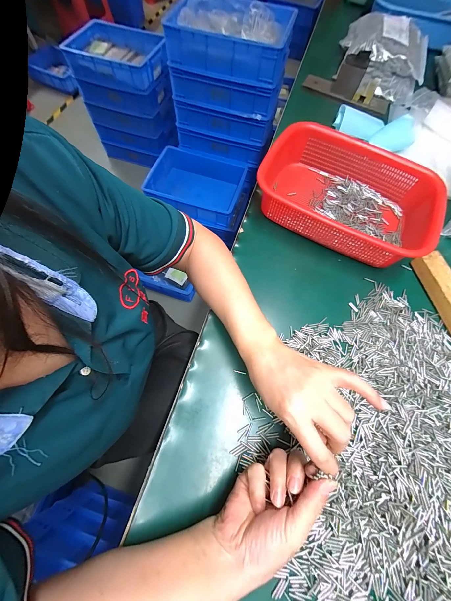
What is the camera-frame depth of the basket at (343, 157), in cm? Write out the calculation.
Edge pixels: (260, 162), (440, 234)
Physical span parallel to the image plane ≈ 33.7 cm
Apparent span = √((440 - 260)² + (234 - 162)²) = 194 px
Focal length ≈ 240 px
Depth = focal length × physical span / apparent span = 240 × 33.7 / 194 = 41.7 cm
